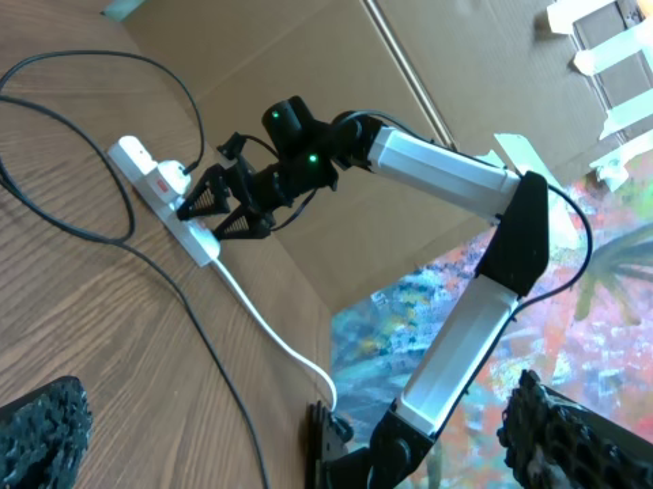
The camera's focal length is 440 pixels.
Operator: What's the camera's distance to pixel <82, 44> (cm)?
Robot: 68
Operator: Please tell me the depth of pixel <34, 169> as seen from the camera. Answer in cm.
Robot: 43
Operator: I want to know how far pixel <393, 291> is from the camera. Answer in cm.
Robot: 110
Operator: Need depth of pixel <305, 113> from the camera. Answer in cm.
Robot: 61
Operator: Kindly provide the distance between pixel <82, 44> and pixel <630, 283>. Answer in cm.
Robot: 125
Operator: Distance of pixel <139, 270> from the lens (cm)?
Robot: 50
